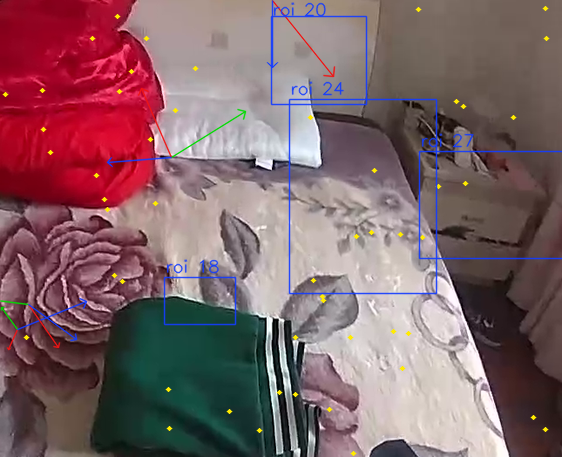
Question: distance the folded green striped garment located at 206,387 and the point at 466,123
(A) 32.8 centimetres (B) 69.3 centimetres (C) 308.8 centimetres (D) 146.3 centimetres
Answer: D

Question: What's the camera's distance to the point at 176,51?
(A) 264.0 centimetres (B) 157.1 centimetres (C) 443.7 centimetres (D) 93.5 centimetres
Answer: B

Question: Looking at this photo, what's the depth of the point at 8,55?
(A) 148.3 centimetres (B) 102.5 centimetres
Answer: B

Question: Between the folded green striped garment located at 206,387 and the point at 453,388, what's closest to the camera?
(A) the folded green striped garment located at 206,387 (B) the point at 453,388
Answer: A

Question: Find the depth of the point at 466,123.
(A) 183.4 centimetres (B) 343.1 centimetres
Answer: A

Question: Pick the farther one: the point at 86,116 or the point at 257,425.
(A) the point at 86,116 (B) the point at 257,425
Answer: A

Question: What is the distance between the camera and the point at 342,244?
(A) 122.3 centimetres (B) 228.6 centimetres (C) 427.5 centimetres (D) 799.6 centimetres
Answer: A

